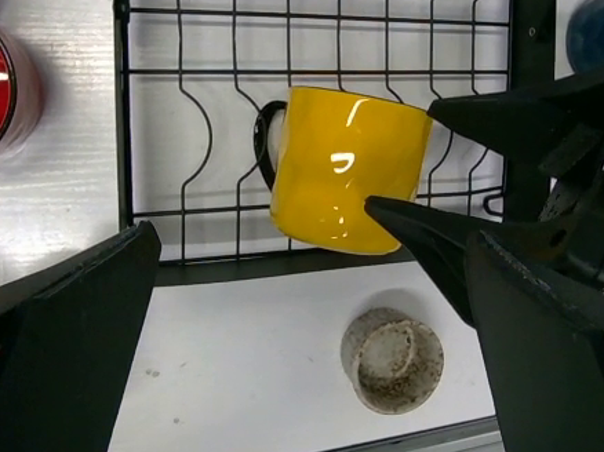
Q: Q: lateral offset of the yellow mug from the end effector's fingertips. Use centimetres.
A: right by 0.9
Q: How far does the arm still need to advance before the fingertips are even with the yellow mug? Use centimetres. Digits only.
A: 9.9
